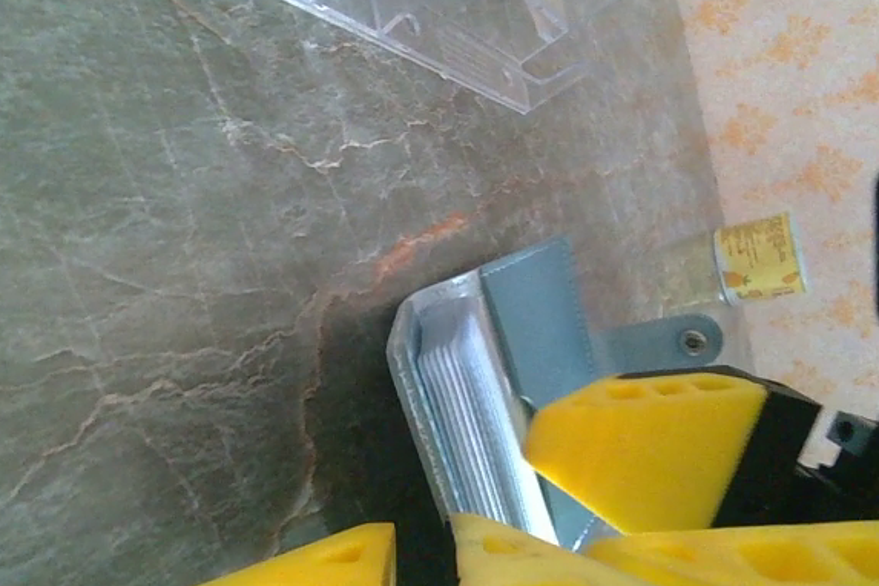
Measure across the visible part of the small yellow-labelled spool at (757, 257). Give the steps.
True span ~ 6.8 cm
Edges: (750, 223), (766, 298)
Span in pixels = sqrt((766 - 750)**2 + (298 - 223)**2) = 77 px
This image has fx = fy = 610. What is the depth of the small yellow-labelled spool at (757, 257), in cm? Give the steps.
Distance = focal length * true span / span in pixels = 610 * 6.8 / 77 = 53.9 cm
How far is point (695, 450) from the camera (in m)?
0.158
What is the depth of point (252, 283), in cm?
12.3
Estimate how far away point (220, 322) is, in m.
0.115
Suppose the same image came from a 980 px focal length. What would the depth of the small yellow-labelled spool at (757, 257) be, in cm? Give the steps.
Distance = focal length * true span / span in pixels = 980 * 6.8 / 77 = 86.5 cm
